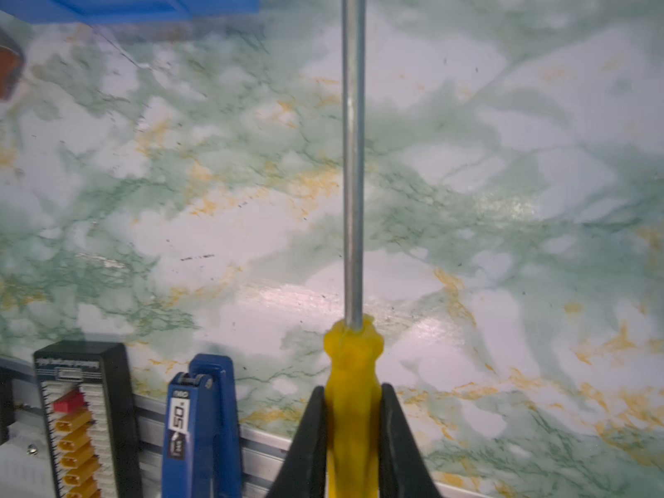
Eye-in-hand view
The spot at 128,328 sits 23 centimeters from the camera.
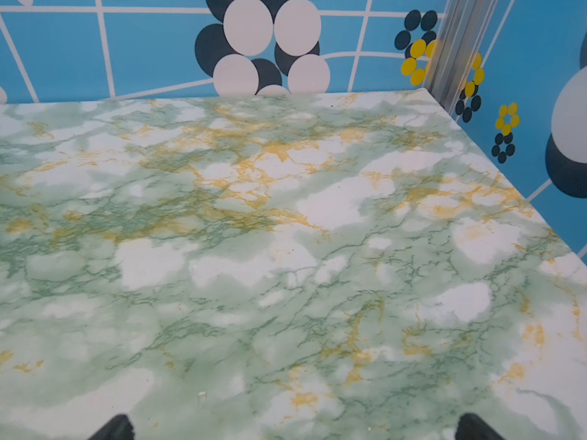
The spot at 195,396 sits 16 centimeters from the camera.
